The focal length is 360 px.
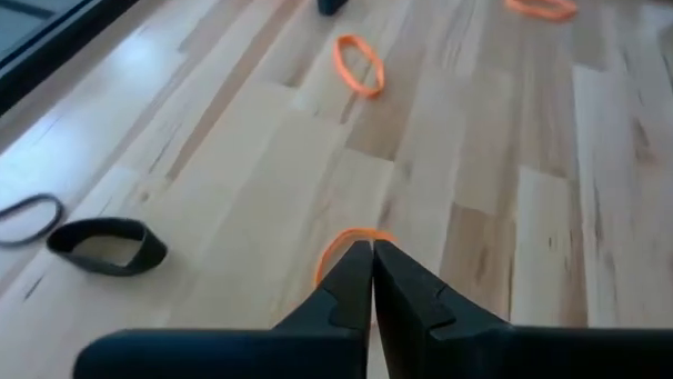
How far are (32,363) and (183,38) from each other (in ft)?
0.853

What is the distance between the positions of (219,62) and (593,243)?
31.0cm

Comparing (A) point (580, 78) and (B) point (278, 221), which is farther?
(A) point (580, 78)

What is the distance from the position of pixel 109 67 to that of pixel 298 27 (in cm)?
16.2

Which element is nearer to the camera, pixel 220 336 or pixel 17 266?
pixel 220 336

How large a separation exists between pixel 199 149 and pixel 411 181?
149 mm

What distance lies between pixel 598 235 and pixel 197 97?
302 mm

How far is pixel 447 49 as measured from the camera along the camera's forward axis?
1.090 ft

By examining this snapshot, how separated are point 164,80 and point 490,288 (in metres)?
0.280

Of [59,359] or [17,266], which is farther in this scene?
[17,266]

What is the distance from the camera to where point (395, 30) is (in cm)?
34.4

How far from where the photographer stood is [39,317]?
7.34 inches

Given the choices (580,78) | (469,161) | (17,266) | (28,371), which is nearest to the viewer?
(28,371)

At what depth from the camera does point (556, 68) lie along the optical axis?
32.7cm

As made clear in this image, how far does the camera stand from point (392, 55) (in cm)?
32.2

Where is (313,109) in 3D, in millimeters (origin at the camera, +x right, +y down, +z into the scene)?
(-18, -62, 280)

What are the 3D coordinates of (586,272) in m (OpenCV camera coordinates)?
(0.155, 0.052, 0.218)

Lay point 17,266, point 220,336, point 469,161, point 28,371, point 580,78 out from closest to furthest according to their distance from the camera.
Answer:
point 220,336 → point 28,371 → point 17,266 → point 469,161 → point 580,78

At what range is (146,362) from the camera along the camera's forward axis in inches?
1.38

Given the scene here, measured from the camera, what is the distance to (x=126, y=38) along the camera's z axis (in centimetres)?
31.2

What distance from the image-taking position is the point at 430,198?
0.792 ft

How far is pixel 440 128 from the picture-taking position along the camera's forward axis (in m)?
0.277

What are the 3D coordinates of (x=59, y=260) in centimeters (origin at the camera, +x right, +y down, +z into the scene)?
(-15.7, 4.0, 20.3)
